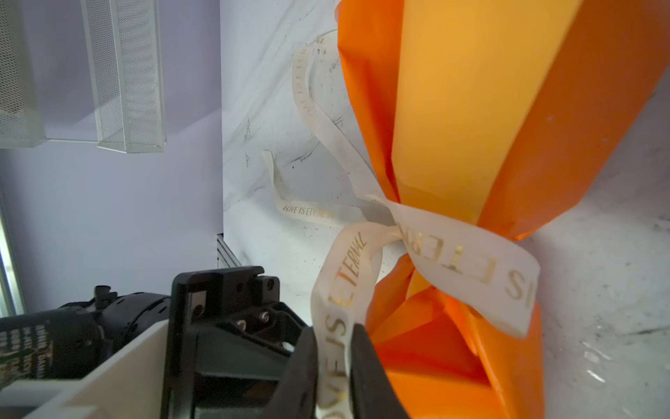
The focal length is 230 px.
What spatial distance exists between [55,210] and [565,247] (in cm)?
78.2

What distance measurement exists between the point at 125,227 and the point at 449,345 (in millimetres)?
709

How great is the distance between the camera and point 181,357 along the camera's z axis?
12.2cm

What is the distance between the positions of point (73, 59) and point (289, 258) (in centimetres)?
54.1

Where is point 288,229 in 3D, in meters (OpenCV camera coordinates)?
(-0.067, 0.040, 0.373)

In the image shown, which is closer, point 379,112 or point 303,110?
point 379,112

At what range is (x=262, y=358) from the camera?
11.5 cm

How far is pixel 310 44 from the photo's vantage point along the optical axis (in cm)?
28.8

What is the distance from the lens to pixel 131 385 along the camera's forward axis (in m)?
0.10

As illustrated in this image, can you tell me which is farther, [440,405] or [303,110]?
[303,110]

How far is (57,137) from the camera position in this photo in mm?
457

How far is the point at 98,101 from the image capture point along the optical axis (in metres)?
0.47

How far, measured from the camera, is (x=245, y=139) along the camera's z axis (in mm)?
478

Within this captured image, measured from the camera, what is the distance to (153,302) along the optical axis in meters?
0.18

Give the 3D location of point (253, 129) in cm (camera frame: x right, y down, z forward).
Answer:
(-14.5, -12.9, 44.4)

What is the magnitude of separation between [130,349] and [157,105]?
48.4 centimetres

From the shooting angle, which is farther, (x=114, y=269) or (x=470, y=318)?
(x=114, y=269)
